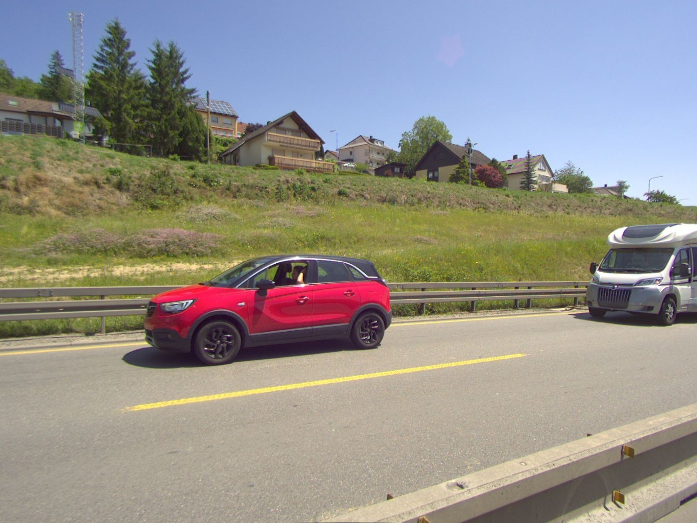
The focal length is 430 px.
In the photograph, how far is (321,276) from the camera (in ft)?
25.8

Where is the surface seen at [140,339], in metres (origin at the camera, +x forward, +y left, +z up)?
(7.66, 3.73, -1.33)

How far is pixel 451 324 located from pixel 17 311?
28.1 feet

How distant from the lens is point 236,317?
6309 millimetres

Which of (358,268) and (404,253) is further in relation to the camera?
(404,253)

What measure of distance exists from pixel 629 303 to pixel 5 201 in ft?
95.7

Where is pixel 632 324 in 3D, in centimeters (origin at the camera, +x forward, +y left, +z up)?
(1059, -702, -150)

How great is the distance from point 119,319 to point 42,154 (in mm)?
26011

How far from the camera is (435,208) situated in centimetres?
4221

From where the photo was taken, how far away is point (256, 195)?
34669 millimetres

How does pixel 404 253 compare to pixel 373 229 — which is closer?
pixel 404 253

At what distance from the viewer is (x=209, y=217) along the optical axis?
27975 mm

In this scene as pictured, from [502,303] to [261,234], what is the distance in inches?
509

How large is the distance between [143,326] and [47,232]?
13385 millimetres

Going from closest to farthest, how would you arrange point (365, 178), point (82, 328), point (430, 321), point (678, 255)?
point (82, 328), point (430, 321), point (678, 255), point (365, 178)

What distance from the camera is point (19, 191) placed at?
969 inches

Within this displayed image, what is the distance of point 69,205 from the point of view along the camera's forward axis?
84.7 ft

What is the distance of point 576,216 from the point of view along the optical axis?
49.1 m

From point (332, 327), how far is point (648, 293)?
960 cm

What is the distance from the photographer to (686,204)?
71.9 meters

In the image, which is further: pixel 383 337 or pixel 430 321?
pixel 430 321

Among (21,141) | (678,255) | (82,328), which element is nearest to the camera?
(82,328)

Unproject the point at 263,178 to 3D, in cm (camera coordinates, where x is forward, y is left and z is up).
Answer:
(3951, 784, 739)
